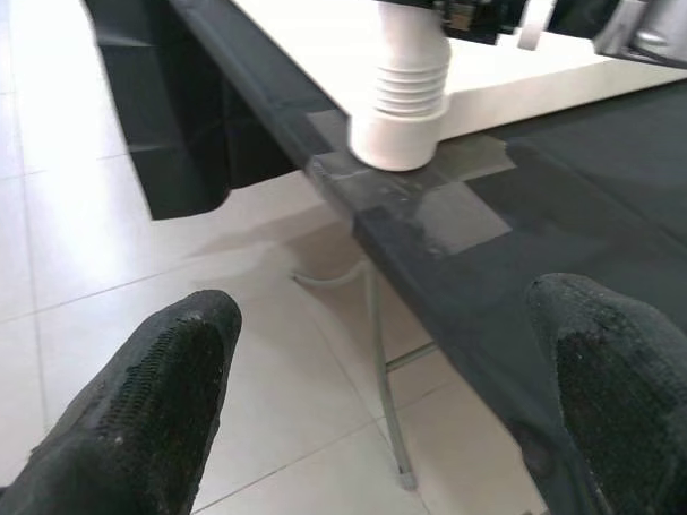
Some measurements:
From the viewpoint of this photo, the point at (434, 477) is 32 inches away.
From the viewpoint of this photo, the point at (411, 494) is 31 inches away.
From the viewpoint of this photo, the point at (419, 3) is 8 inches away.
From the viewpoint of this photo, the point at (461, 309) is 8 inches away.
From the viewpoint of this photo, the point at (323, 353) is 38 inches away.
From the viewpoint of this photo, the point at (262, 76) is 13 inches away.
